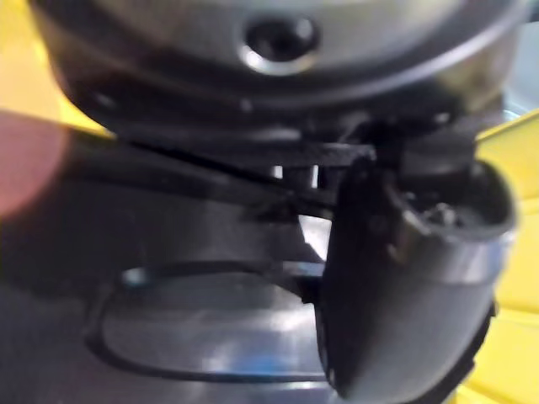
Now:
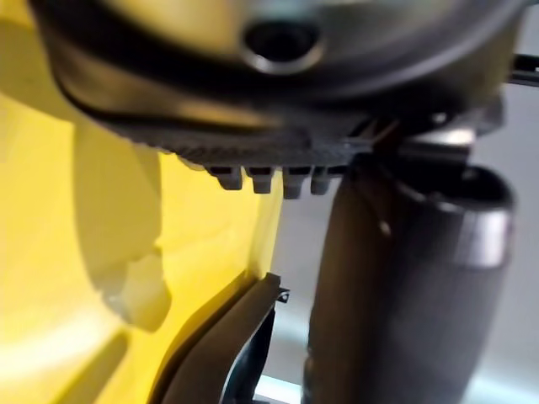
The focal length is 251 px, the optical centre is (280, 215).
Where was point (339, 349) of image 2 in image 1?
on the gripper
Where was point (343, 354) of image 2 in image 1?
on the gripper
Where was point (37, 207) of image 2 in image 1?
out of view
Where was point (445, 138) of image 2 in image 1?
moved
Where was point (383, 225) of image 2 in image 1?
on the gripper
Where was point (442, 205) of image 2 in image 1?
on the gripper
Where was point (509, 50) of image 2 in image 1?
on the gripper
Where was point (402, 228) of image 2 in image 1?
on the gripper
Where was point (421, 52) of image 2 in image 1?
on the gripper
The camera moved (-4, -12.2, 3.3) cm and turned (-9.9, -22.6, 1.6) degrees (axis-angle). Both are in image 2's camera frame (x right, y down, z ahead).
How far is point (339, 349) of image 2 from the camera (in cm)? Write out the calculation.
Match in image 1: it moves with the camera, so can't triangulate
Depth ≈ 5.7 cm
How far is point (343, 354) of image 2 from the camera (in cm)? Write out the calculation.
Match in image 1: it moves with the camera, so can't triangulate
Depth ≈ 5.6 cm
